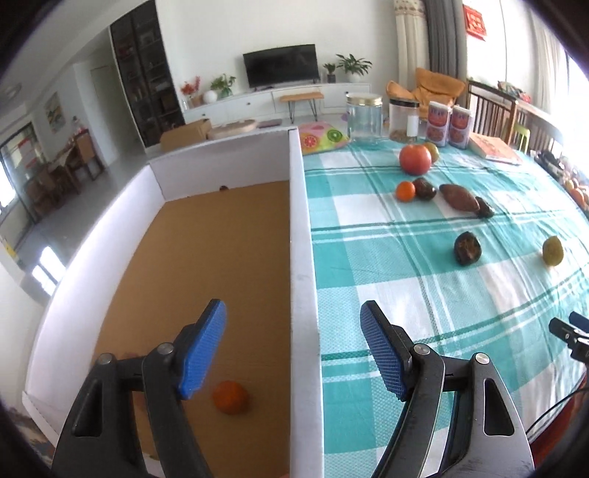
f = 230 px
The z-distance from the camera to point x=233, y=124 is 239.6cm.
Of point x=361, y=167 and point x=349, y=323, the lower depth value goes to point x=349, y=323.
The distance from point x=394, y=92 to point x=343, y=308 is 210.9cm.
